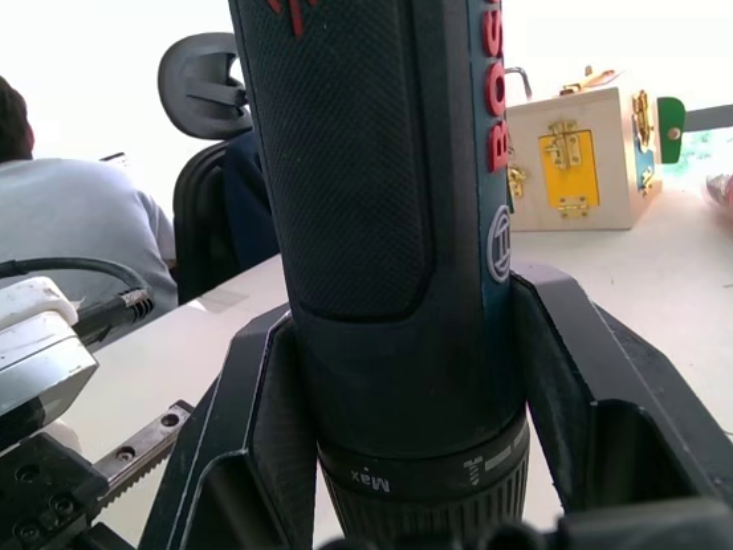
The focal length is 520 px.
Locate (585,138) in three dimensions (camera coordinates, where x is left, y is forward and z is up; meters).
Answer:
(-0.211, 0.504, 0.131)

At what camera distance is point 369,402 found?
76 mm

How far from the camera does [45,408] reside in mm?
120

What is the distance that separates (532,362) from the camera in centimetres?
7.7

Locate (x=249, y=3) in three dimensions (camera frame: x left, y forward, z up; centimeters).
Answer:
(1.4, 6.3, 3.3)

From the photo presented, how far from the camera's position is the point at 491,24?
0.065 m

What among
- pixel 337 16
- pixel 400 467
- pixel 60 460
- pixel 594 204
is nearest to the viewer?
pixel 337 16

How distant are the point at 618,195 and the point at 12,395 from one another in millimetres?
525

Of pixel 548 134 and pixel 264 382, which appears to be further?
pixel 548 134

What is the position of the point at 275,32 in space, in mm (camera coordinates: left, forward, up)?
(11, 62, 29)

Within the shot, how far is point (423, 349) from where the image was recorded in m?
0.071

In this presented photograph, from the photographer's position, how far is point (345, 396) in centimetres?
7.7

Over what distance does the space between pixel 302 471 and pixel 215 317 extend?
0.551 m

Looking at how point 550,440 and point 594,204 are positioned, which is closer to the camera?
point 550,440

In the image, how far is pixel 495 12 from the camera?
0.067 m

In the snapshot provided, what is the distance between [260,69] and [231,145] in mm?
846

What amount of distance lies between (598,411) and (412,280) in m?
0.027

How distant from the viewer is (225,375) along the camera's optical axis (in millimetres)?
71

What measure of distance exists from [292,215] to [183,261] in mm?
864

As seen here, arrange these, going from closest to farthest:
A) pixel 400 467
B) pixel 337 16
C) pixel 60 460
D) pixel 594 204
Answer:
pixel 337 16
pixel 400 467
pixel 60 460
pixel 594 204

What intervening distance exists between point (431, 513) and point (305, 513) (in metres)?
0.021

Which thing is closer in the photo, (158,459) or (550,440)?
(550,440)

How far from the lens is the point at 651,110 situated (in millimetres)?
551
